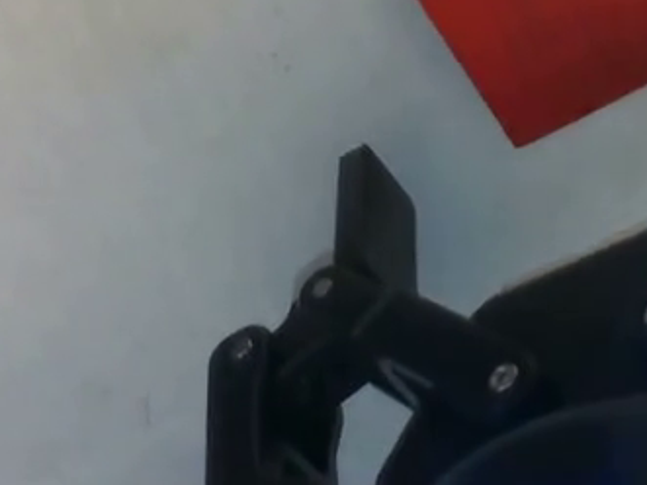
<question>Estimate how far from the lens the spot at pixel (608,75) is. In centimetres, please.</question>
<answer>I'd say 25.5 centimetres.</answer>
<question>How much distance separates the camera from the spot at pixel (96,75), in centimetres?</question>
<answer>Roughly 31.9 centimetres.</answer>
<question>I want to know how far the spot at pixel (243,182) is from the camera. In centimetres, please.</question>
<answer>I'd estimate 34.1 centimetres.</answer>
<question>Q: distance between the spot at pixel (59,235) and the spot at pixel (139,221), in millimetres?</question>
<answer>About 24 millimetres.</answer>
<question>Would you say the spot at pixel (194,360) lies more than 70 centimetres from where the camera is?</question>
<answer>No</answer>
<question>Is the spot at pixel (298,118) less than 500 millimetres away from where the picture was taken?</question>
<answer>Yes</answer>
